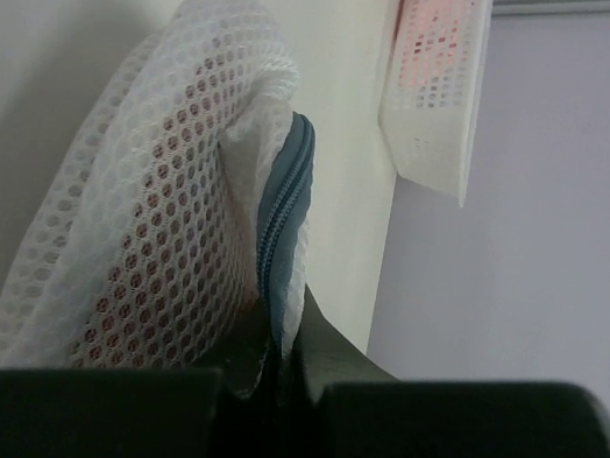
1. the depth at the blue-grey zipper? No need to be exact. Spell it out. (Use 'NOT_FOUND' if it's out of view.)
ten centimetres
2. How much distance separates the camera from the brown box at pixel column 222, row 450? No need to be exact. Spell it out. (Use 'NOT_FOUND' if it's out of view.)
NOT_FOUND
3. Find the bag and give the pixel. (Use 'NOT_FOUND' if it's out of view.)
column 164, row 215
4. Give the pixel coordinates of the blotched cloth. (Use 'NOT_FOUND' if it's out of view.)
NOT_FOUND
